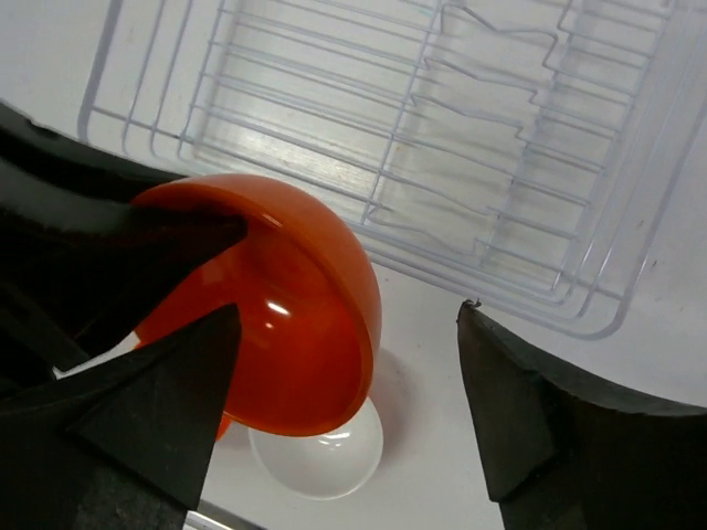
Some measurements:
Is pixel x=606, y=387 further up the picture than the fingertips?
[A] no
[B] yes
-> [A]
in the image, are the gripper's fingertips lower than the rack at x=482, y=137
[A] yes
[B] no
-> [A]
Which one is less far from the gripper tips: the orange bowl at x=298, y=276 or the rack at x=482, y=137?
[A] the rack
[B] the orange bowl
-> [B]
